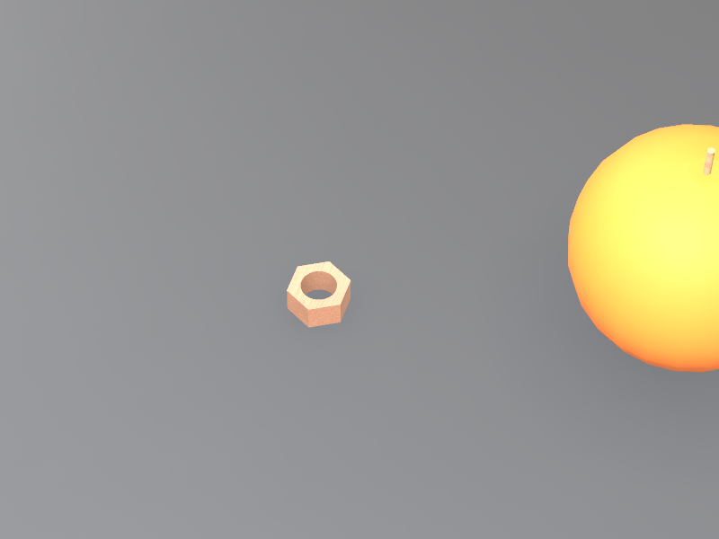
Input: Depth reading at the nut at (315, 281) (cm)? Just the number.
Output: 78.6
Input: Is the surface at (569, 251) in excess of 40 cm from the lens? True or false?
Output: true
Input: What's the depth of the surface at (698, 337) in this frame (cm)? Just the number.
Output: 72.4
